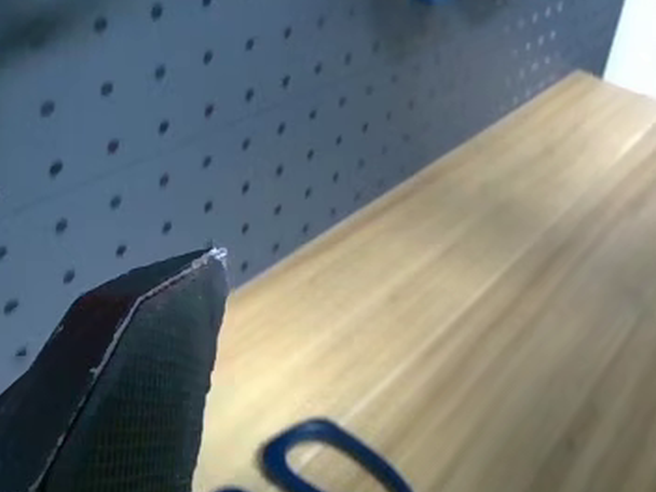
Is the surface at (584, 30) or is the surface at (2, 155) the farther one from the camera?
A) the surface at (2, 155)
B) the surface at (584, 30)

B

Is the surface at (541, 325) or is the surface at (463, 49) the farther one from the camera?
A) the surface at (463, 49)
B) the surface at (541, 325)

A

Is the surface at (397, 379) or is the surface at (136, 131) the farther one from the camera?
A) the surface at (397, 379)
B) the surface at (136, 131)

A

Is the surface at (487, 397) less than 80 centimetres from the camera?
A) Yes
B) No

A

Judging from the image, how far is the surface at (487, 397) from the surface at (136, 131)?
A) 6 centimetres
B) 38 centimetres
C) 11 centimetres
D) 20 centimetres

D

